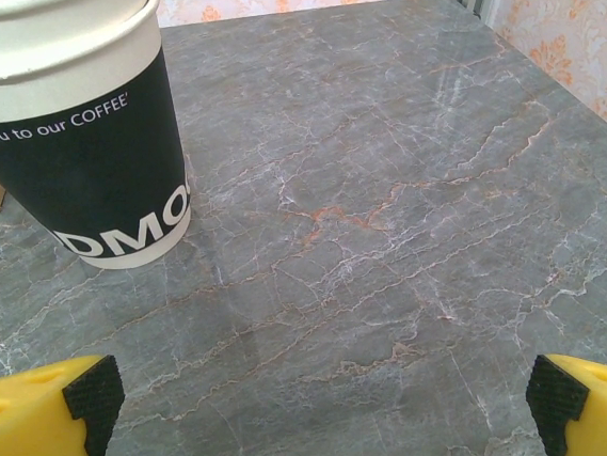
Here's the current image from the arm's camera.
Looking at this photo, what's the depth of the surface at (377, 24)?
1. 0.541 m
2. 0.788 m
3. 0.371 m
3
Distance from camera to the surface at (144, 26) minus distance to the surface at (577, 395): what is it?
1. 0.064 m
2. 0.222 m
3. 0.119 m
1
Depth estimate for the surface at (448, 276), please.
1. 0.195 m
2. 0.096 m
1
distance from the surface at (144, 26) to the surface at (448, 276)?
1. 0.161 m
2. 0.429 m
3. 0.700 m
4. 0.263 m
1
Camera-to-surface at (385, 383) range?
1. 0.164 m
2. 0.108 m
1
Of the two, the surface at (499, 356) and the surface at (94, 371), which one is farther back?
1. the surface at (499, 356)
2. the surface at (94, 371)
1
